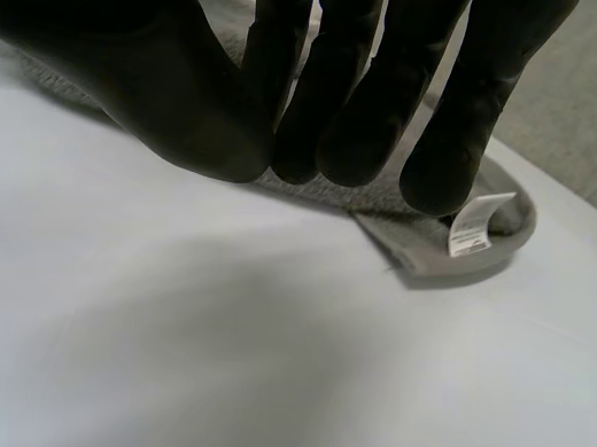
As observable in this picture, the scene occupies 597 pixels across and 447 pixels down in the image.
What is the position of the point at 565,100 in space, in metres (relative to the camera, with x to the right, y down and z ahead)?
(0.349, -0.161, 0.590)

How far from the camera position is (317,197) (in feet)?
1.36

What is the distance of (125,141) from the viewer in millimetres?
400

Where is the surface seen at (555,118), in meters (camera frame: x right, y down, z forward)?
(0.341, -0.140, 0.602)

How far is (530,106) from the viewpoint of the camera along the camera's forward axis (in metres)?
0.62

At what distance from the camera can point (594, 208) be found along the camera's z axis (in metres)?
0.57

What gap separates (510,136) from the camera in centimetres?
64.5

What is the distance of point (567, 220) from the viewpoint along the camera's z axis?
525 mm

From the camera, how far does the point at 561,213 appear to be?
1.747 ft

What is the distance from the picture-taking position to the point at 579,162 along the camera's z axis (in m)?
0.59

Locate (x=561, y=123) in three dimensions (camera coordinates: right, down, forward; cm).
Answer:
(34.7, -13.2, 59.6)

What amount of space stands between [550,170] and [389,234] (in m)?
0.35

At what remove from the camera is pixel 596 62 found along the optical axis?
22.03 inches
